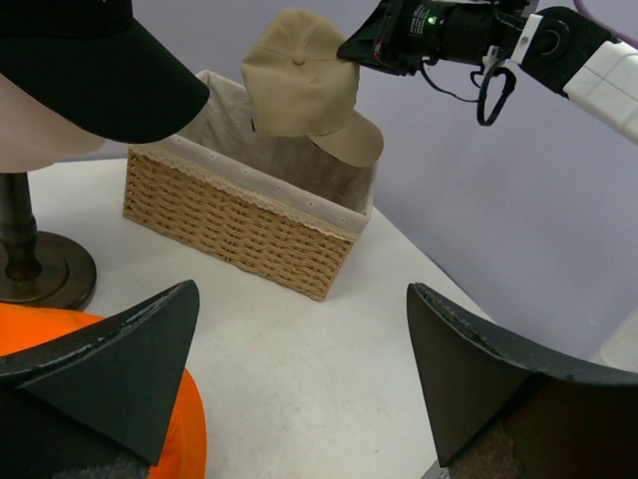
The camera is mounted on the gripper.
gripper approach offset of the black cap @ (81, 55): 172 millimeters
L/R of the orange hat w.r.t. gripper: left
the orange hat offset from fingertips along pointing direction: 10 millimeters
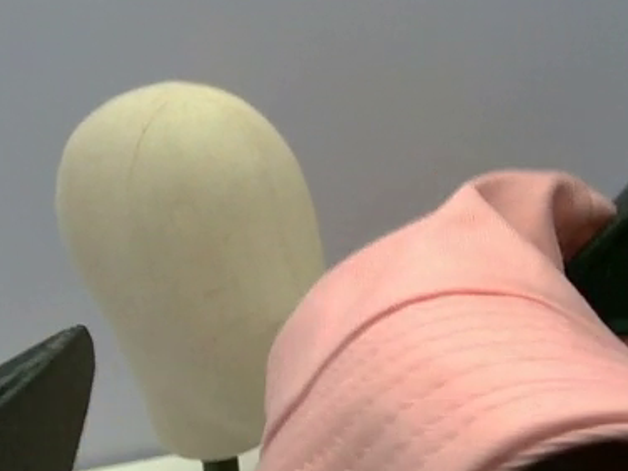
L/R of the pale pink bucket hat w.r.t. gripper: right
